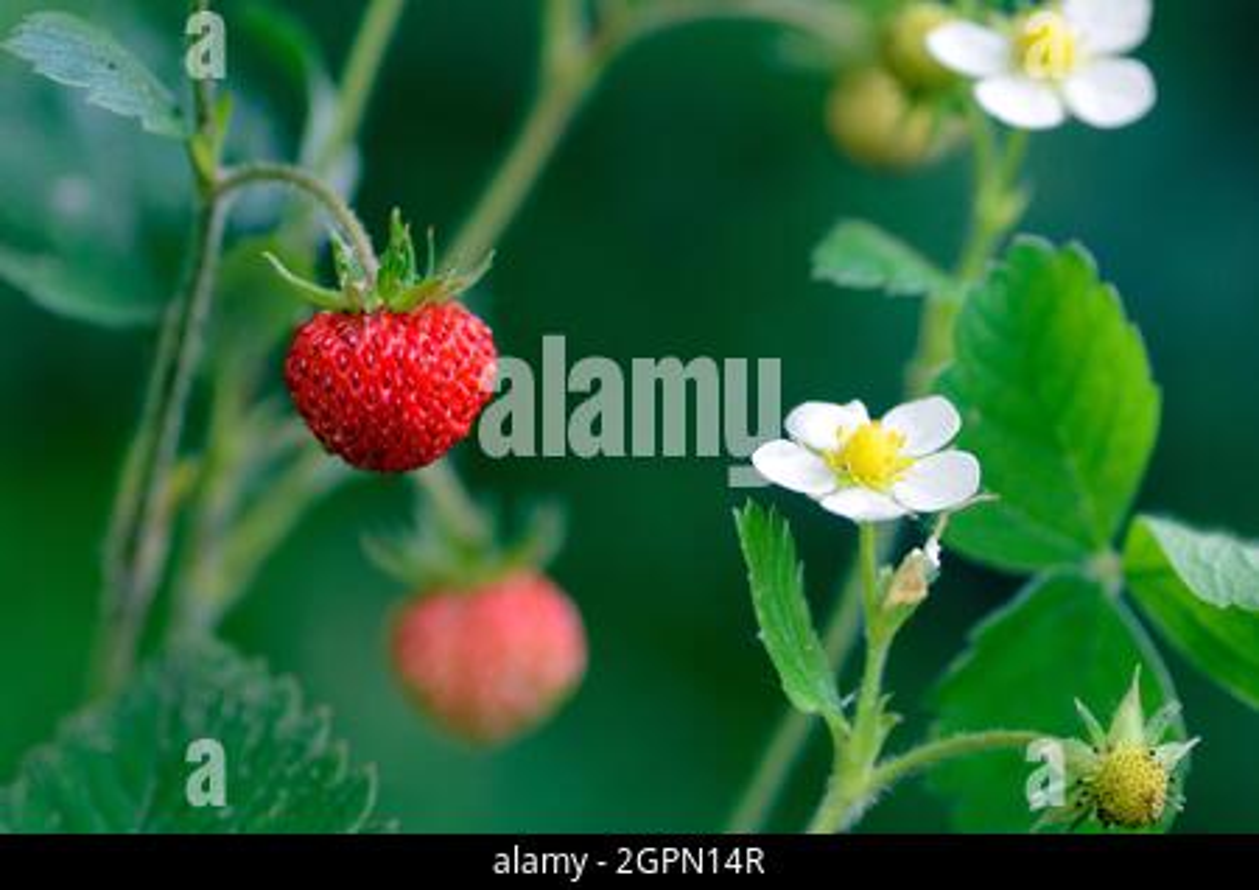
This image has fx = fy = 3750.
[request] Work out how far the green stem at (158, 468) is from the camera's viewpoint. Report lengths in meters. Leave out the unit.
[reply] 0.236
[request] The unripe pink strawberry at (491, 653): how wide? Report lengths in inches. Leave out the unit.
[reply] 0.6
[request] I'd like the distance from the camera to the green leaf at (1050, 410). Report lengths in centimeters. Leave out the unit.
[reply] 23.7
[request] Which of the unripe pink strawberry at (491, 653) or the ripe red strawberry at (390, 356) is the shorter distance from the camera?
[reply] ripe red strawberry
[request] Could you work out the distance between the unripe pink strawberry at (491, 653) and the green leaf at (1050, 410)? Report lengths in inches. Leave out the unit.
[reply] 2.3
